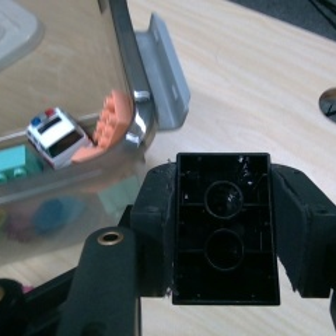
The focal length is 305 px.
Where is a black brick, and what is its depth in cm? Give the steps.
Pixel: (225, 227)
Edges: (225, 155), (225, 304)
Apparent size = 304 - 155 = 149 px
Physical size ≈ 5.1 cm
Distance = focal length × physical size / apparent size = 305 × 5.1 / 149 = 10.4 cm
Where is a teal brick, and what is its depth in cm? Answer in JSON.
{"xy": [13, 163], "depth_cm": 24.3}
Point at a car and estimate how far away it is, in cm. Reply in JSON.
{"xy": [57, 135], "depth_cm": 24.5}
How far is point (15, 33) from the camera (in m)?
0.357
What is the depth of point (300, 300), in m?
0.222
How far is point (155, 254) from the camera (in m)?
0.076
